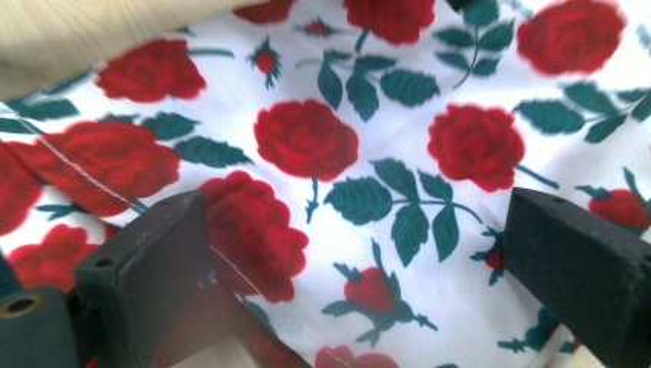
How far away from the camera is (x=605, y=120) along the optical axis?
0.100 metres

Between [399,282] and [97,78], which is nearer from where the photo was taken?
[399,282]

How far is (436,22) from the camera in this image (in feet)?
0.416

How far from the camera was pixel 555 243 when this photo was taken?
2.88 inches

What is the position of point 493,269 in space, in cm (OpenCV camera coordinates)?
(4.5, 2.3, 8.9)

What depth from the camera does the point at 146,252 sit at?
0.065 m

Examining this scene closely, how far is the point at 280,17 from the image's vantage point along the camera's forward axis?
131 millimetres

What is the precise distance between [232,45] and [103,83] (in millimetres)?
50

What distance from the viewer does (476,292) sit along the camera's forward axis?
0.286 ft

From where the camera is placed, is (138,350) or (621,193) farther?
(621,193)

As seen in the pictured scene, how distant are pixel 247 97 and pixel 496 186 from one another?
0.088 metres

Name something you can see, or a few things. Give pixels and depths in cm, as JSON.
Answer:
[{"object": "cloth", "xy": [369, 154], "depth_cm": 11.7}]

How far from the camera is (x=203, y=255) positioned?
0.088m

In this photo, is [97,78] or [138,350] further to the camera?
[97,78]

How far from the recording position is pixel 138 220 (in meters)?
0.074

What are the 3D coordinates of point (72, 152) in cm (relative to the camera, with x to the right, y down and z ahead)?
(-7.5, -0.9, 9.8)

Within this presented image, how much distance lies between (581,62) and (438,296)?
103 mm

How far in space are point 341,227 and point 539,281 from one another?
0.049 metres
